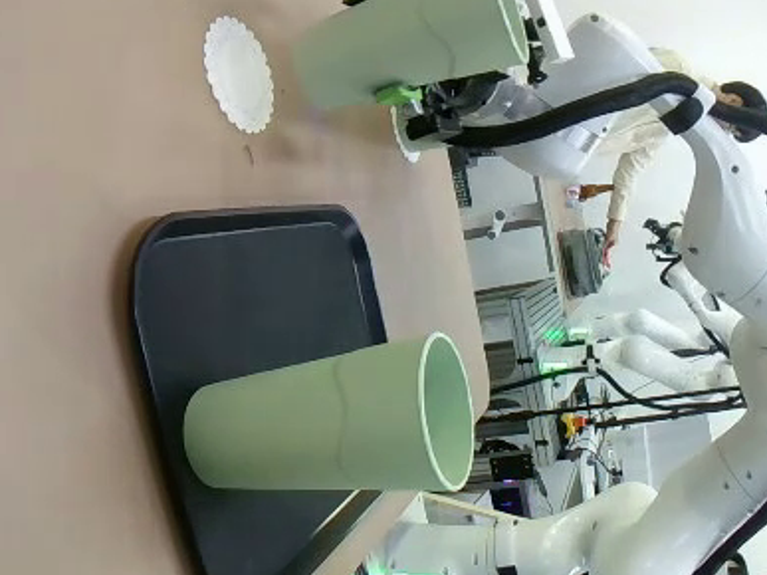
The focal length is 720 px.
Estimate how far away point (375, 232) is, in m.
0.745
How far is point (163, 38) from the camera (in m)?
0.405
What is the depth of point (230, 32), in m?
0.489
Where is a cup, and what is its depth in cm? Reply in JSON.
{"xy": [373, 419], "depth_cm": 35.2}
